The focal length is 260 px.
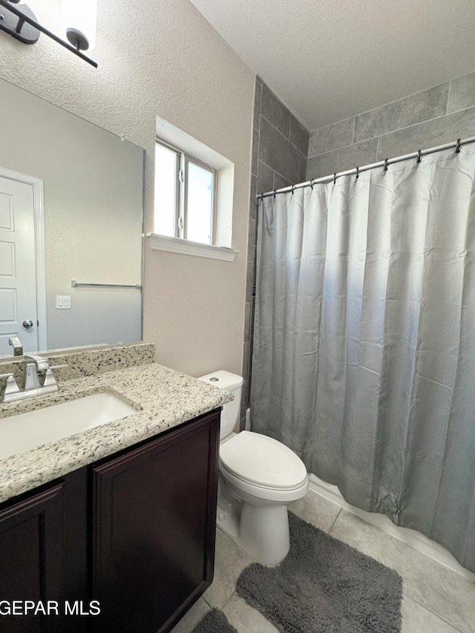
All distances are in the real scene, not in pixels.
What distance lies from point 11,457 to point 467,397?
1619 mm

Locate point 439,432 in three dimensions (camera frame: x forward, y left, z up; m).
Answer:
(1.25, -0.96, -0.55)

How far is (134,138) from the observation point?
112cm

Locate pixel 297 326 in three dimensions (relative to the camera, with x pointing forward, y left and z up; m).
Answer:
(1.69, -0.39, -0.06)

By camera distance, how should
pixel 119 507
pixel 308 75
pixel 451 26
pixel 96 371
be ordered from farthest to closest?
1. pixel 308 75
2. pixel 451 26
3. pixel 96 371
4. pixel 119 507

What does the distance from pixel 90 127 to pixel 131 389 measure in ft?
3.27

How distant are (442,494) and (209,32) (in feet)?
8.45

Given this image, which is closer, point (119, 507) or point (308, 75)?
point (119, 507)

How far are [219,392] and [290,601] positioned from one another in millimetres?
939

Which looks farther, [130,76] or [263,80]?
[263,80]

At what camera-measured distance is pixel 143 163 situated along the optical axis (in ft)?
3.78

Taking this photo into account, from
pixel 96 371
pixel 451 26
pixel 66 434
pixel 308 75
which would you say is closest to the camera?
pixel 66 434

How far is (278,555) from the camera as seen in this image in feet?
4.03

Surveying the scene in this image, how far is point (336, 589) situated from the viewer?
1120mm

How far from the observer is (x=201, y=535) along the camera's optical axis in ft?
3.07

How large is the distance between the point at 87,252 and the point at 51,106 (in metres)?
0.49

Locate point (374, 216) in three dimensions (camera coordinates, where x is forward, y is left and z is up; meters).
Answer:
(1.38, -0.72, 0.52)

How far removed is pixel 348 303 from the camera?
59.1 inches

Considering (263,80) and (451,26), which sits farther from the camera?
(263,80)

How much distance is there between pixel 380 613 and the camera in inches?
41.1

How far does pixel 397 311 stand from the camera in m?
1.35

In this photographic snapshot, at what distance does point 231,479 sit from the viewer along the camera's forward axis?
121 centimetres

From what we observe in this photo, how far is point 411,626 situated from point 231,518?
32.1 inches
